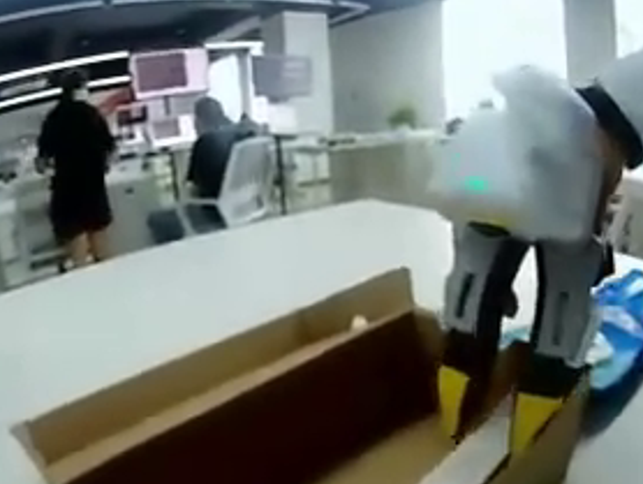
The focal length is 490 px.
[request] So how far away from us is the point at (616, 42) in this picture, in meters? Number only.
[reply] 3.96
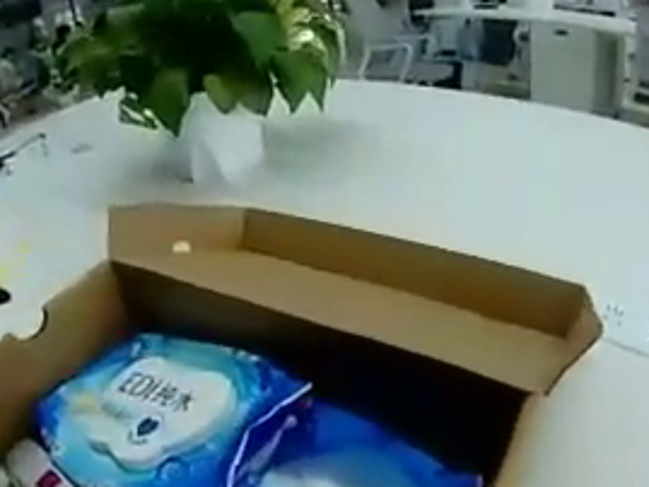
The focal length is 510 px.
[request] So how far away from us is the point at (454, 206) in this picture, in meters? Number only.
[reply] 0.54
